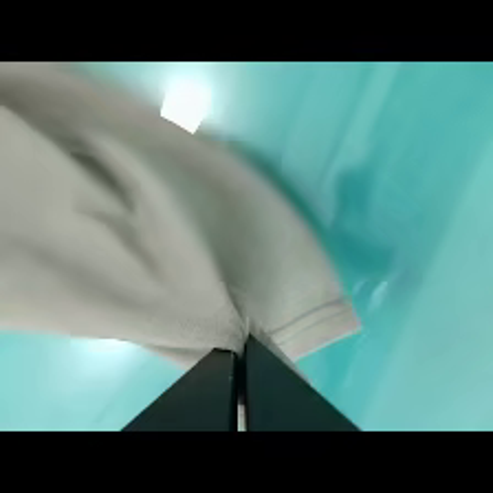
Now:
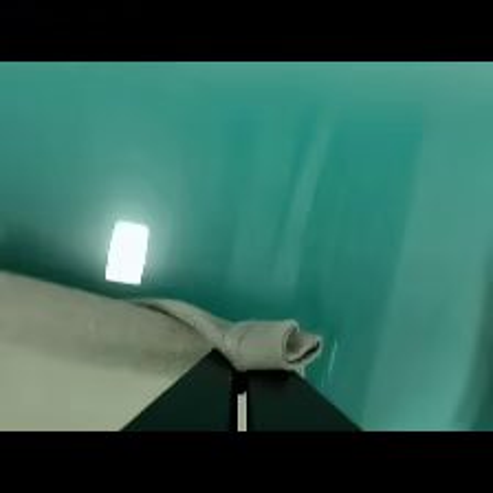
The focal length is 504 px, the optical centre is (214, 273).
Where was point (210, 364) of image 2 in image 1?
on the gripper
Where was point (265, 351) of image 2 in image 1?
moved
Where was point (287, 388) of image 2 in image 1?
on the gripper
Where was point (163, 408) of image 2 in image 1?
on the gripper
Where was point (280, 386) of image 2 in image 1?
on the gripper
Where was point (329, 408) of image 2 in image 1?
on the gripper
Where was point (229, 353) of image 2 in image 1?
on the gripper
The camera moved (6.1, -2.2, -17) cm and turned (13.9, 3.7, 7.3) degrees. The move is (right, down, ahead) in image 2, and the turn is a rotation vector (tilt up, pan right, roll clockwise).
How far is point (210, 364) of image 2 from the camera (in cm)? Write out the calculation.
Match in image 1: it moves with the camera, so can't triangulate
Depth by eye ≈ 14.0 cm
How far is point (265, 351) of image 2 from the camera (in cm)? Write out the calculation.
Match in image 1: it moved, so can't triangulate
Depth by eye ≈ 14.2 cm
